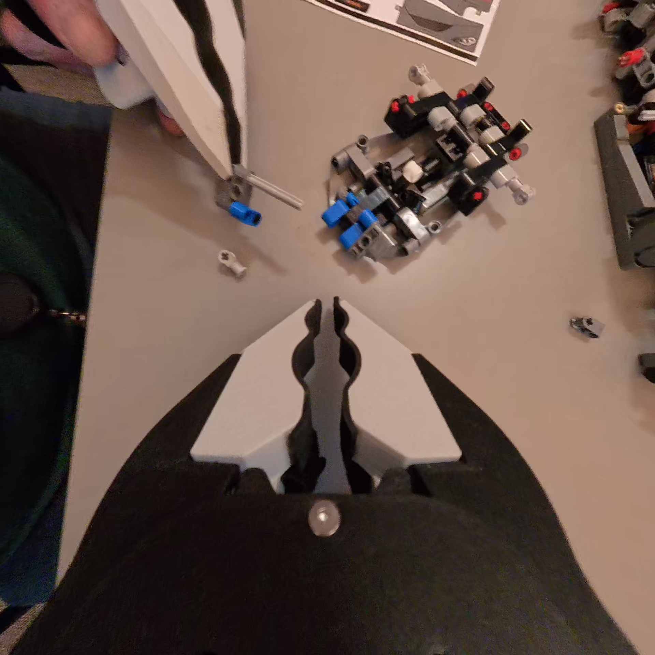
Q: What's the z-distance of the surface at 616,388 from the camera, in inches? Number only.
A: 6.4
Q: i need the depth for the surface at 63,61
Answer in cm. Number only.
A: 14.3
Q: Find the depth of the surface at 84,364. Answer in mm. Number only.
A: 153
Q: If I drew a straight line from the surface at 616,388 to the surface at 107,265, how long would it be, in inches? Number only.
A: 12.1
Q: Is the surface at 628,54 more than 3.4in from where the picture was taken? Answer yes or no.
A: yes
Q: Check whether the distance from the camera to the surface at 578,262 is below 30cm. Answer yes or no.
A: yes
